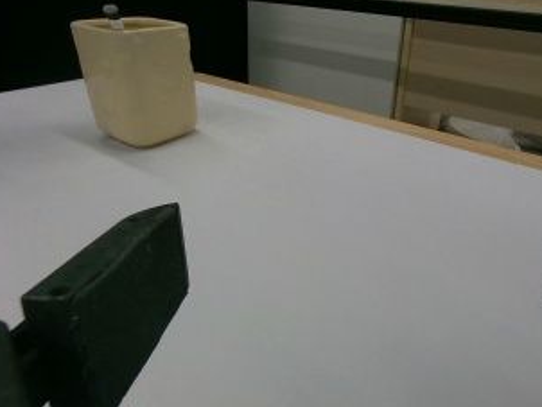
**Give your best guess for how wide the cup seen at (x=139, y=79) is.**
~0.101 meters

